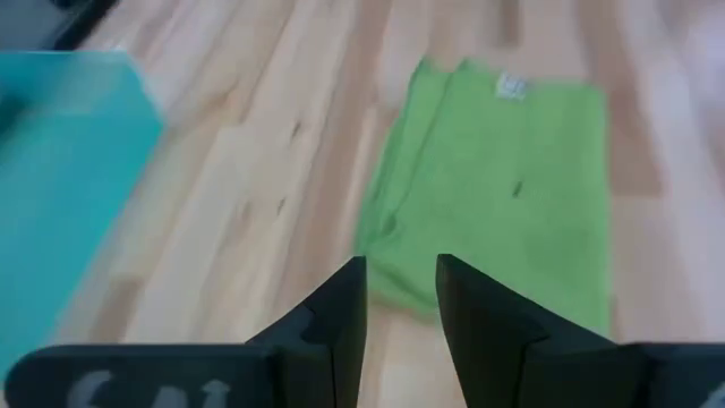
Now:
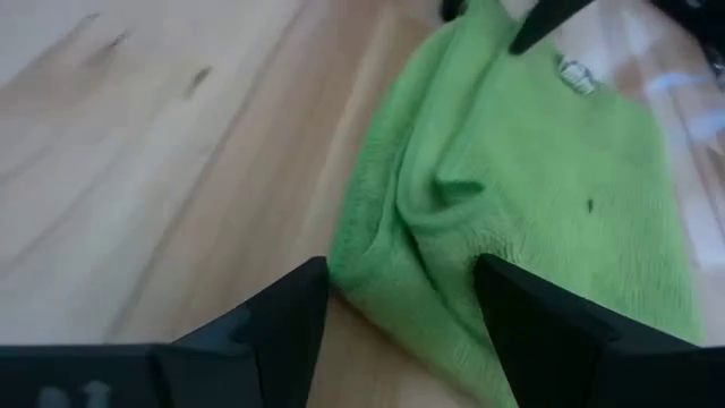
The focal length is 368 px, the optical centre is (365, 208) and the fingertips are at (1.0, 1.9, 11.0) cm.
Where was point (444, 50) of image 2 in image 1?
[402, 128]
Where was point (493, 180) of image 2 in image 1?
[433, 203]
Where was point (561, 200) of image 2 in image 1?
[491, 193]
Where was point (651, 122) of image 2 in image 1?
[590, 93]
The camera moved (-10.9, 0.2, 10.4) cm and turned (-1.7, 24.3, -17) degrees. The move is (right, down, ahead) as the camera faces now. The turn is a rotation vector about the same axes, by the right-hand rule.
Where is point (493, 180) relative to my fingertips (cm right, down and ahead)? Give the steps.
In image 1: (433, 203)
Lens distortion: small
With the camera's turn undone = (433, 203) rotated by (1.7, -24.3, 17) degrees = (277, 189)
Shift in x = 277 - 493 = -216 px
Pixels from centre = 277 - 365 = -88 px
Depth = (focal length · move right - pixels from centre · move ahead) / shift = (368 · (-10.9) - (-88) · 10.4) / (-216) = (-4011.2 - (-915.2)) / (-216) = -3096 / (-216) = 14.3 cm
Right of the camera = (x - centre x) · depth / focal length = (493 - 365) · 14.3 / 368 = 5.0 cm
Down from the camera = (y - centre y) · depth / focal length = (180 - 208) · 14.3 / 368 = -1.1 cm
From the fingertips = (right, down, depth) - fingertips = (5.0, -1.1, 14.3) - (1.0, 1.9, 11.0) = (4.0, -3.0, 3.3) cm
If I closed now, would that point be between the fingertips? no
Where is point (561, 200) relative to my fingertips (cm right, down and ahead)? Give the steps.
In image 1: (491, 193)
Lens distortion: small
With the camera's turn undone = (491, 193) rotated by (1.7, -24.3, 17) degrees = (333, 196)
Shift in x = 333 - 561 = -228 px
Pixels from centre = 333 - 365 = -32 px
Depth = (focal length · move right - pixels from centre · move ahead) / shift = (368 · (-10.9) - (-32) · 10.4) / (-228) = (-4011.2 - (-332.8)) / (-228) = -3678.4 / (-228) = 16.1 cm
Right of the camera = (x - centre x) · depth / focal length = (561 - 365) · 16.1 / 368 = 8.6 cm
Down from the camera = (y - centre y) · depth / focal length = (200 - 208) · 16.1 / 368 = -0.4 cm
From the fingertips = (right, down, depth) - fingertips = (8.6, -0.4, 16.1) - (1.0, 1.9, 11.0) = (7.6, -2.3, 5.1) cm
If I closed now, would that point be between the fingertips? no
